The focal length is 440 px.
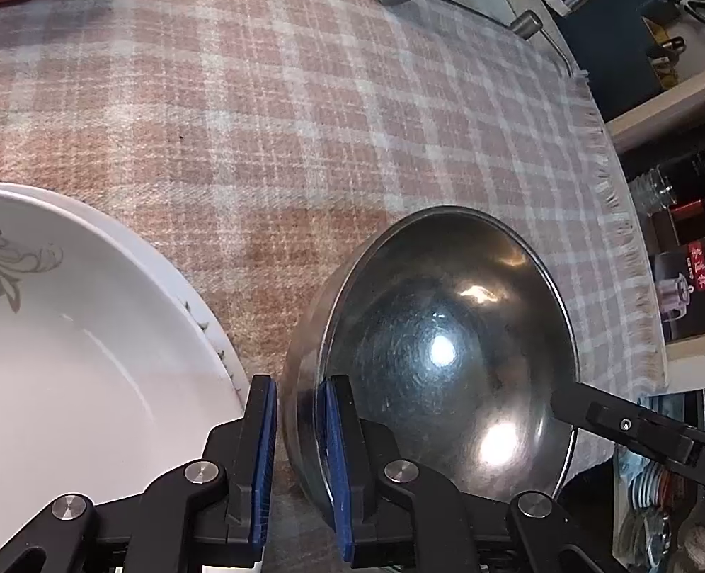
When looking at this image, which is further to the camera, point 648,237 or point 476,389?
point 648,237

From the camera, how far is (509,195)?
1.035 feet

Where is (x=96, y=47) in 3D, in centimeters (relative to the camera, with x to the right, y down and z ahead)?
(-12.4, -12.0, 16.5)

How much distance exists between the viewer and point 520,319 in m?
0.198

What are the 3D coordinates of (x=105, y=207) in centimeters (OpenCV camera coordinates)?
(-10.3, -3.3, 15.9)

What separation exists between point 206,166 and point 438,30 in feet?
0.846

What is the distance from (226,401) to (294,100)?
171 millimetres

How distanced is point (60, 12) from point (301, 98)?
0.146m

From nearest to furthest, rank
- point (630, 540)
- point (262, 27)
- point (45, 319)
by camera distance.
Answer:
1. point (45, 319)
2. point (262, 27)
3. point (630, 540)

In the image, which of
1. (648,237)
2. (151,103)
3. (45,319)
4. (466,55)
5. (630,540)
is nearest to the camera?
(45,319)

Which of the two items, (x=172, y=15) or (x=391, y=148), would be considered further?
(x=391, y=148)

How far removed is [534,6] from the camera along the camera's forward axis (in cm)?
48.8

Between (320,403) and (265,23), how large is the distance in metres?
0.225

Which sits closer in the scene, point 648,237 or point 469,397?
point 469,397

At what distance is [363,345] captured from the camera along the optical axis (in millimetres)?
168

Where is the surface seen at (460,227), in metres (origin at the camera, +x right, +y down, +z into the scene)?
(0.046, -0.024, 0.179)

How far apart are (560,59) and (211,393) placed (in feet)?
1.817

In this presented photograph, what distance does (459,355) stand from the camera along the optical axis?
0.192 metres

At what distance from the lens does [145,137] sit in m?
0.172

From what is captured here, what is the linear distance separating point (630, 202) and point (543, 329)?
1.232 ft

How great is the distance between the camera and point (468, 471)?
0.581 ft

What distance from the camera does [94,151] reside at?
0.524ft

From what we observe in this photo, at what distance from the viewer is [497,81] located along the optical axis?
1.161 feet
